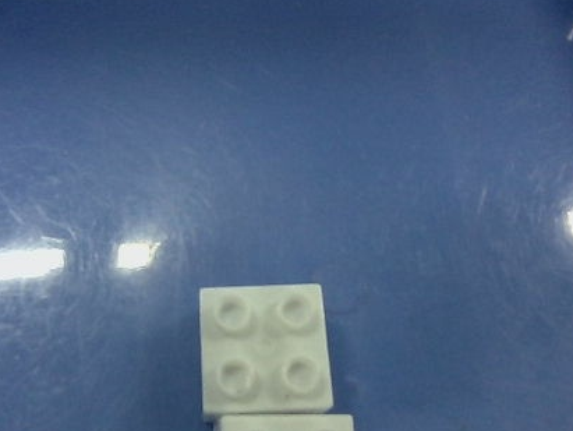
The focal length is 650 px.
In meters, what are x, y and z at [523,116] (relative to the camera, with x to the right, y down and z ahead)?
(0.077, -0.032, 0.222)

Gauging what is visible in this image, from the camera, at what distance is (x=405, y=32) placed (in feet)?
0.76

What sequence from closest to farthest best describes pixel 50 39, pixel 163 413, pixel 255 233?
pixel 163 413, pixel 255 233, pixel 50 39

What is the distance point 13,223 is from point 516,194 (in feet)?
0.51

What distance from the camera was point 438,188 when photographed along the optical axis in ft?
0.68

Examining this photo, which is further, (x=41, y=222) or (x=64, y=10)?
(x=64, y=10)

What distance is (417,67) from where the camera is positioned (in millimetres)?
226

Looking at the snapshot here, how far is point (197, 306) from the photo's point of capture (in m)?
0.18

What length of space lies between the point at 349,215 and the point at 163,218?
0.06m

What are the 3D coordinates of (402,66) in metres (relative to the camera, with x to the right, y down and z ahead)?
(0.039, -0.050, 0.225)

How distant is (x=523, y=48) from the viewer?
23.4 cm

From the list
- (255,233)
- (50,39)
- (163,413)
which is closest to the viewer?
(163,413)

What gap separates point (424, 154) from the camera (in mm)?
212

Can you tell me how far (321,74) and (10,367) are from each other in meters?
0.13

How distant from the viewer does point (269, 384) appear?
0.15m

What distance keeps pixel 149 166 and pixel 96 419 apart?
3.03 inches

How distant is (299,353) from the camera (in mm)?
159

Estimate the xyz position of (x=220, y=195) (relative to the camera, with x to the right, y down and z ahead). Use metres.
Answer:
(-0.020, -0.006, 0.198)

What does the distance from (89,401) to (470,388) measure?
0.343 feet

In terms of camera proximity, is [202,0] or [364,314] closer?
[364,314]

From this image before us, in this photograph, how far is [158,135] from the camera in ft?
0.67

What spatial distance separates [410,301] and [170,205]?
7.6 centimetres

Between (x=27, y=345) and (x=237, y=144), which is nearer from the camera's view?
(x=27, y=345)
